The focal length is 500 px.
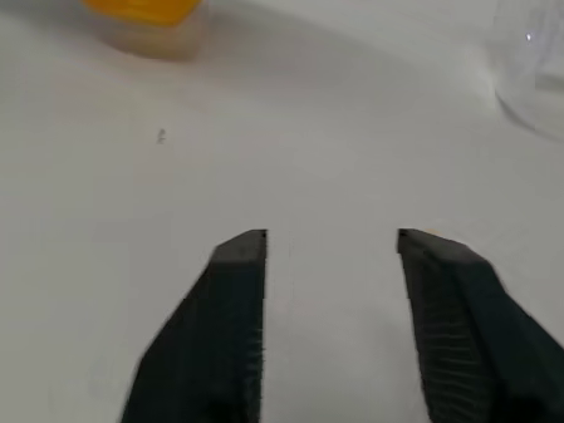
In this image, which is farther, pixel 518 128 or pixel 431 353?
pixel 518 128

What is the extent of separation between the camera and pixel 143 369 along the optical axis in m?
0.065

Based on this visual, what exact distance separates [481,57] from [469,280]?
207mm

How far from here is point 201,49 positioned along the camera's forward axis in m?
0.245

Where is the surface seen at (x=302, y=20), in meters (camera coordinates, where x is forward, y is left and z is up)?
(0.265, -0.011, 0.103)

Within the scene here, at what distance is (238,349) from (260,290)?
0.013 meters

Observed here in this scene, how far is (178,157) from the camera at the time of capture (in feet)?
0.655

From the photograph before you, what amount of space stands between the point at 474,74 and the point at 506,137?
0.043 m

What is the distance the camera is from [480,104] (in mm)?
225

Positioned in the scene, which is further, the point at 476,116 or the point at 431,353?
the point at 476,116

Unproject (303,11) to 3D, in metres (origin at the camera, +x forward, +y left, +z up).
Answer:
(0.271, -0.012, 0.110)

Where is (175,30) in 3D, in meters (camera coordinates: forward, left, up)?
(0.255, 0.055, 0.094)

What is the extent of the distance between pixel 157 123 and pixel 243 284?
0.506 feet

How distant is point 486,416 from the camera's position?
0.206 feet

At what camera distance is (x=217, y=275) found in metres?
0.077

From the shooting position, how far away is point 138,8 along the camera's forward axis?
0.758 ft

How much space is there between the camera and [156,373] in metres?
0.064

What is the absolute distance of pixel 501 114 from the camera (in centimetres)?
22.0

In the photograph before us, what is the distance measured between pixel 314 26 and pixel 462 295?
221mm

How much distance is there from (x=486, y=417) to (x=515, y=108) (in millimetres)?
193

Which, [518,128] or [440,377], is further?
[518,128]
